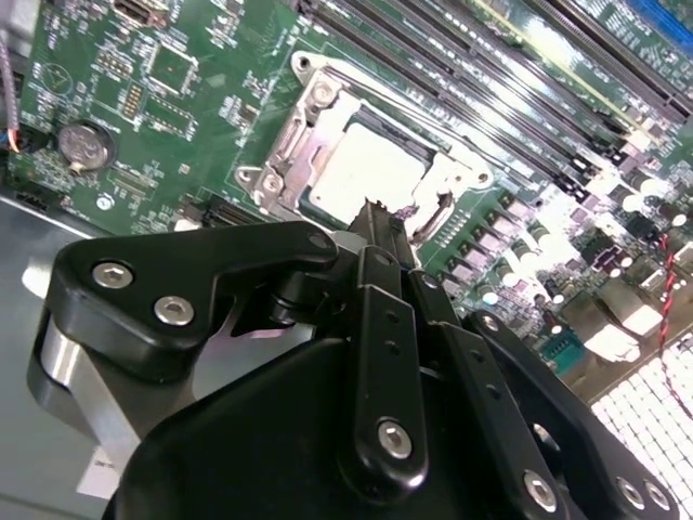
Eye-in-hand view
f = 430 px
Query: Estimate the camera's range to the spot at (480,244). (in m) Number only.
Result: 0.21
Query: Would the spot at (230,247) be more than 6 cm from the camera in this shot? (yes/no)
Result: Yes
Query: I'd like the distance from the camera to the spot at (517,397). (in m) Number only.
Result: 0.10
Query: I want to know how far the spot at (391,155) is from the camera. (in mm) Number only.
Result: 185
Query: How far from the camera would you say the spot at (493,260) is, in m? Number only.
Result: 0.22
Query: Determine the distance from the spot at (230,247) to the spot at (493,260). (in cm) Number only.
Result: 16
